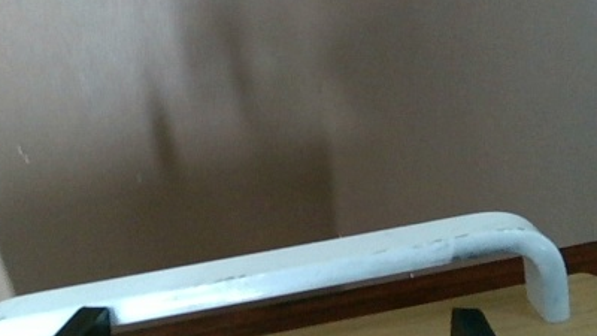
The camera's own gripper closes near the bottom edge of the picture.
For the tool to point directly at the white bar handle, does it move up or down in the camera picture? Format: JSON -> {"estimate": "up"}
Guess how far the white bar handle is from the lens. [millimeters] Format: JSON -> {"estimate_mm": 157}
